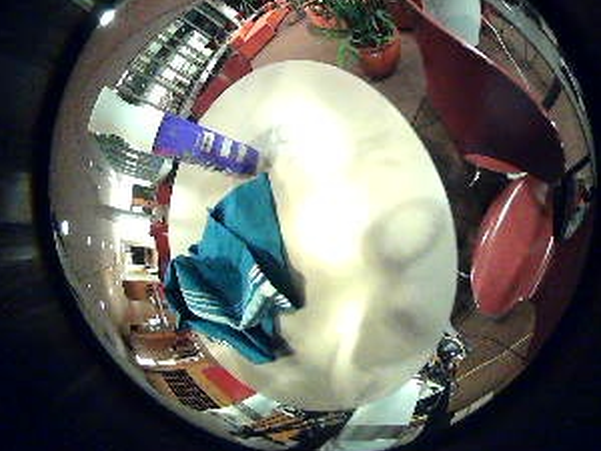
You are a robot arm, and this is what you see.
Of the spot at pixel <197, 195> and the spot at pixel <203, 153>, the camera is farther from the spot at pixel <197, 195>.
Looking at the spot at pixel <389, 273> and the spot at pixel <223, 217>, what sits nearer the lens is the spot at pixel <389, 273>.
The range from the camera to the spot at pixel <297, 229> is 0.178 m.
Of the spot at pixel <399, 149> and the spot at pixel <267, 301>, the lower depth value goes to the spot at pixel <399, 149>.
The straight-line distance between the spot at pixel <267, 301> and the spot at pixel <297, 229> is 0.086 m.
